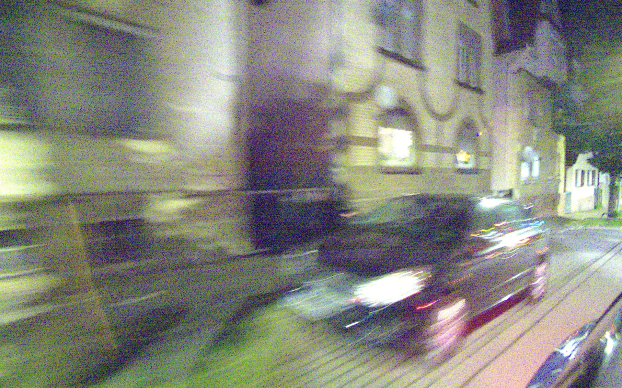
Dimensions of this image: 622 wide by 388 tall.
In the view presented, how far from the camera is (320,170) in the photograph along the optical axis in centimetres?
840

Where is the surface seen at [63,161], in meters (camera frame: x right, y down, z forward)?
(-3.20, -0.37, 4.23)

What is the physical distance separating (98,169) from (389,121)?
716cm

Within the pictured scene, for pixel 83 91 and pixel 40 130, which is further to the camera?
pixel 83 91

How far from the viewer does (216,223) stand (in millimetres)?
5504

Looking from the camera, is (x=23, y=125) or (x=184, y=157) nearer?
(x=23, y=125)

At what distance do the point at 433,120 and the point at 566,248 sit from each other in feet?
16.1

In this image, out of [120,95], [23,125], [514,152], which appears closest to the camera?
[23,125]

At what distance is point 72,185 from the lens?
169 inches

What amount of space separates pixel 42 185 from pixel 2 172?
40 cm

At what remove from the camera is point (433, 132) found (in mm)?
10265

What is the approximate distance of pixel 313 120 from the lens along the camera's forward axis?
856 centimetres

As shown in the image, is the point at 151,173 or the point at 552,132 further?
the point at 552,132

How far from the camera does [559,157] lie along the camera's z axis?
20624 millimetres

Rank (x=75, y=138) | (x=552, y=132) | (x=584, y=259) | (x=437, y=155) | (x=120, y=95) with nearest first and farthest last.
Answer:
(x=75, y=138), (x=120, y=95), (x=584, y=259), (x=437, y=155), (x=552, y=132)

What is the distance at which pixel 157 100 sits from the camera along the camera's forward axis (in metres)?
4.96

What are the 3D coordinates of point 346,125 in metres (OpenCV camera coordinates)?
(0.95, -1.49, 7.71)

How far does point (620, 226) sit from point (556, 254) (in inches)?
377

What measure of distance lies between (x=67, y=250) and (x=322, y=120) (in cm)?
595

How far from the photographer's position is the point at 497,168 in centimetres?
1615

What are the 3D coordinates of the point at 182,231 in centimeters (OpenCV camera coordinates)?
(-199, 65, 516)

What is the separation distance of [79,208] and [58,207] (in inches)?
9.1

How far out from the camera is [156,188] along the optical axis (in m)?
4.96
